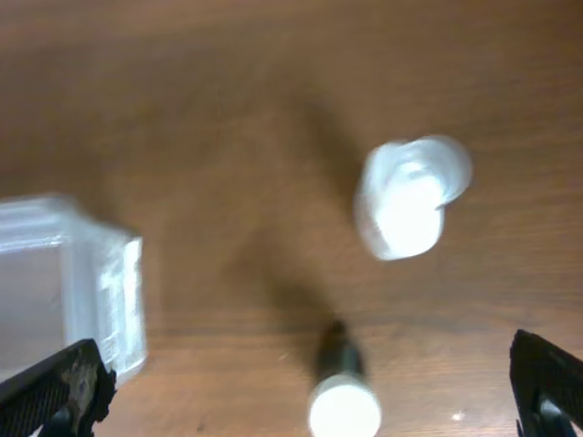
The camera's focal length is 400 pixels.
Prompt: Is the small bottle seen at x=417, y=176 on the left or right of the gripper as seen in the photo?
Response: Easy: right.

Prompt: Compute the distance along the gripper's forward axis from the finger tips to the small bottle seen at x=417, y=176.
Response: The small bottle seen at x=417, y=176 is 94 millimetres ahead.

